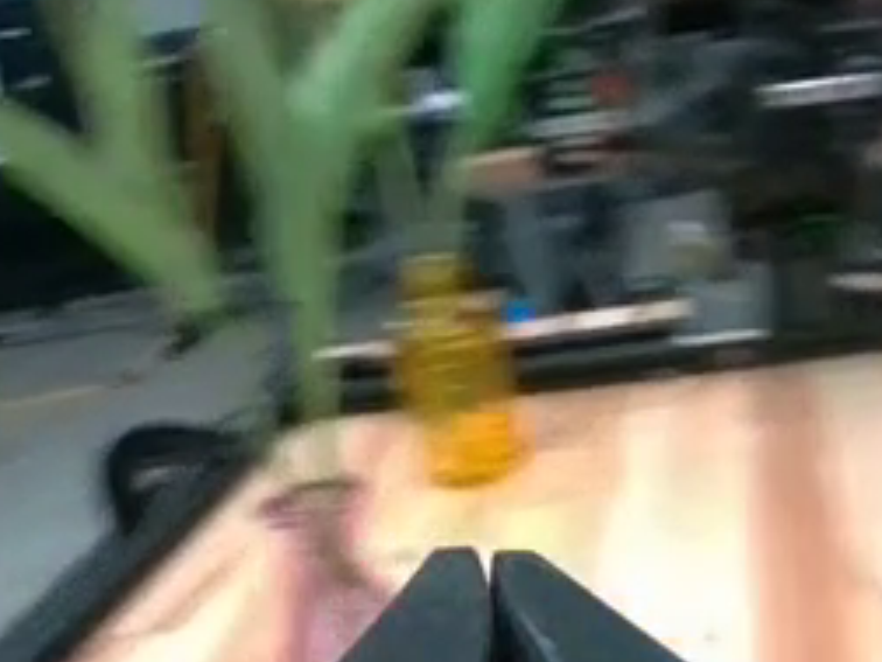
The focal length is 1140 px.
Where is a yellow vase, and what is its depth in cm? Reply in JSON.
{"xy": [456, 376], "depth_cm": 64.1}
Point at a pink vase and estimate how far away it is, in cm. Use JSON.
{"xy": [334, 593], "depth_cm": 38.5}
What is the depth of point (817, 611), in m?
0.452
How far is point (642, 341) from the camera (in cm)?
79.0
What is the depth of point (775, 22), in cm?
55.7
